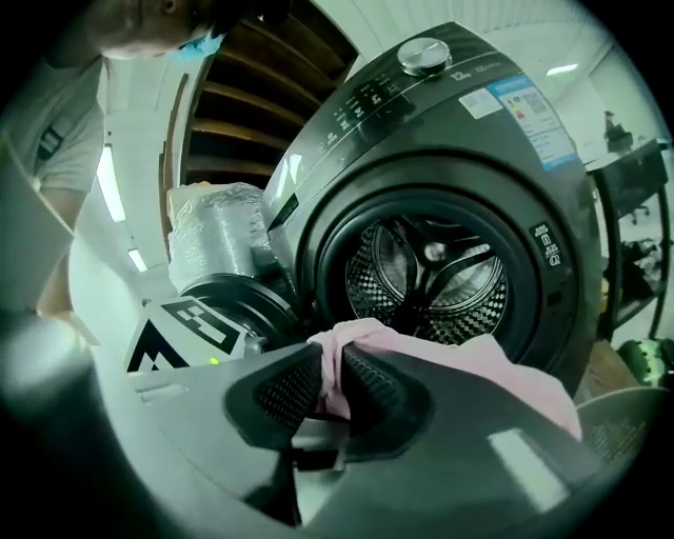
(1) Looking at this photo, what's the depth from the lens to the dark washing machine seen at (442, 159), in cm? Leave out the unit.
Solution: 14
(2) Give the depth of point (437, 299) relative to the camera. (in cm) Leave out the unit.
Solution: 58
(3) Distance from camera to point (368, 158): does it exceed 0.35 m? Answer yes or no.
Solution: No.
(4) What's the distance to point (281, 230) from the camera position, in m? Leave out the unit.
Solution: 0.36
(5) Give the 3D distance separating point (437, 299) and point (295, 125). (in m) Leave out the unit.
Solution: 1.72
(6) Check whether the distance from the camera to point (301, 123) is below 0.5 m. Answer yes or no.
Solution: No.
